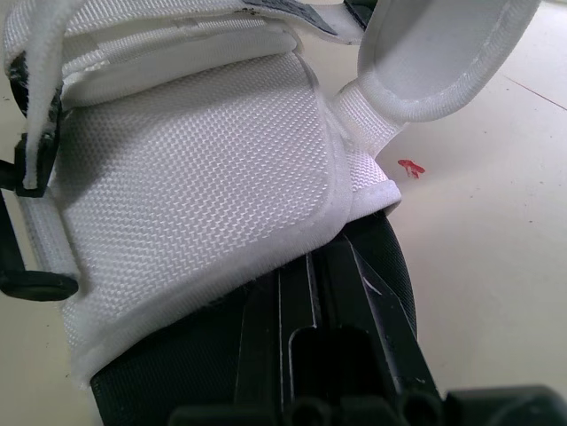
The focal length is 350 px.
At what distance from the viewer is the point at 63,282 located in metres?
0.07

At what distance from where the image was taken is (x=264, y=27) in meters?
0.10

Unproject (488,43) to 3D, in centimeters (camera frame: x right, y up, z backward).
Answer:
(4.7, 3.9, -8.0)

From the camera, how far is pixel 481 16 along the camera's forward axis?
3.14 inches

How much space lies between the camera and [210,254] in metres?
0.07

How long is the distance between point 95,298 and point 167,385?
0.03 meters

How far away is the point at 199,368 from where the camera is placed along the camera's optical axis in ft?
0.26

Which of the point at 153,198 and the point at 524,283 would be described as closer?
the point at 153,198

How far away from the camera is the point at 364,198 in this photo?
8.9cm

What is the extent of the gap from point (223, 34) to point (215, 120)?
24 millimetres

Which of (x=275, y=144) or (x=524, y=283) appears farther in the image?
(x=524, y=283)

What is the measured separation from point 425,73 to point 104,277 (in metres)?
0.10

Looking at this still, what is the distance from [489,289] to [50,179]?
0.467 feet

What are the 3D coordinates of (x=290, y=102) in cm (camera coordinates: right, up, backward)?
(0.1, 3.0, -9.4)

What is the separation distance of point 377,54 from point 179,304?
3.38 inches

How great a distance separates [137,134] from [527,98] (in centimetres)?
18.9

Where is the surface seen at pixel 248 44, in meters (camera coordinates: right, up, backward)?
(-0.010, 0.046, -0.096)

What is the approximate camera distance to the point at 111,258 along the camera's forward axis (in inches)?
3.07

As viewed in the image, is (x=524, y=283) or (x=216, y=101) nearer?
(x=216, y=101)

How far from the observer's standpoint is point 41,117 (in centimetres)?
7.5

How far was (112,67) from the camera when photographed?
0.08m
